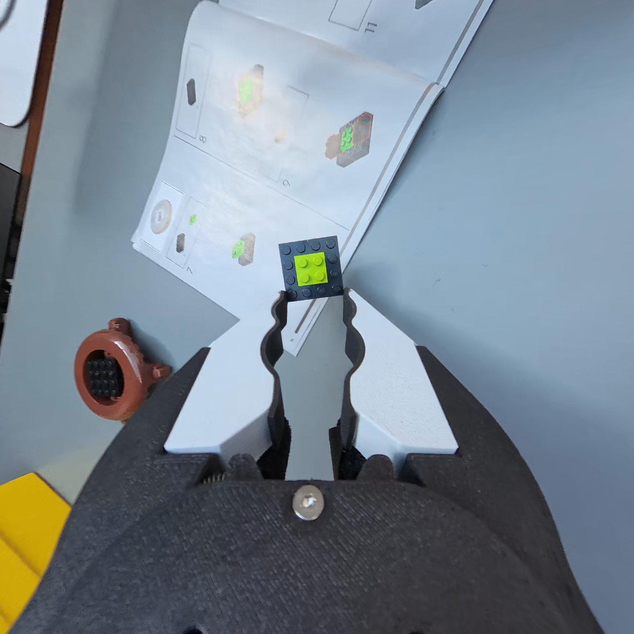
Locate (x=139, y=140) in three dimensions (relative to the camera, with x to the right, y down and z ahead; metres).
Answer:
(-0.148, -0.148, 0.223)

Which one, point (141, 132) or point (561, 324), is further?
point (141, 132)

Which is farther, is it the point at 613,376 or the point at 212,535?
the point at 613,376

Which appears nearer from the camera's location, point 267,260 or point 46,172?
point 267,260

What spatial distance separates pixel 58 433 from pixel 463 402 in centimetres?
39.9

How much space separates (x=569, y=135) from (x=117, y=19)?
34.2 cm

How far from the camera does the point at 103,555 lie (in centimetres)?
4.4

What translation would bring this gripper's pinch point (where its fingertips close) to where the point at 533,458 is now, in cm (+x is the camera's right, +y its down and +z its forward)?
(13.0, 9.9, 0.7)

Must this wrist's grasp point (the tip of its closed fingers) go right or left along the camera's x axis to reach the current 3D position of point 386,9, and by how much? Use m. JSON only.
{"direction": "right", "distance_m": 0.042}

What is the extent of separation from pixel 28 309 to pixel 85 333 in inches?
3.39

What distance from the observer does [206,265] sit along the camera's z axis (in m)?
0.214

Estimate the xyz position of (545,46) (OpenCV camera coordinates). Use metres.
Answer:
(0.120, -0.143, 0.140)

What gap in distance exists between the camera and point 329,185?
6.99 inches

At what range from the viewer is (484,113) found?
15.1cm

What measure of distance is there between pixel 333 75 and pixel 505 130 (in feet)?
0.351

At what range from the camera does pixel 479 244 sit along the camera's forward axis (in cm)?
15.8

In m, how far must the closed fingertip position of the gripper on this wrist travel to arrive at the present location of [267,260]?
0.065

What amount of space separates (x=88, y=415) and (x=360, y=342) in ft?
1.044

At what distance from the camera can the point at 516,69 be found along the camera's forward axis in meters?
0.145

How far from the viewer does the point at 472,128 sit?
15.4cm

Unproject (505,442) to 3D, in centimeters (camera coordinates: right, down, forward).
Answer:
(4.5, 3.0, 6.4)

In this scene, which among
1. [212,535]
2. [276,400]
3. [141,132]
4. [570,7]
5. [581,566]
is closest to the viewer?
[212,535]

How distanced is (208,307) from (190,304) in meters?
0.017

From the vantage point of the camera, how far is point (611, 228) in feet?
0.456

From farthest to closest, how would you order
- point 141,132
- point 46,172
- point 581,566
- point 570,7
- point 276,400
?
point 46,172 > point 141,132 > point 581,566 > point 570,7 > point 276,400

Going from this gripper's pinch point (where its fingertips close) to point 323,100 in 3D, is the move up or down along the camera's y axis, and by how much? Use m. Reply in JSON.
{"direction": "up", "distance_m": 0.122}

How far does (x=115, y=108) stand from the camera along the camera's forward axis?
0.746 feet
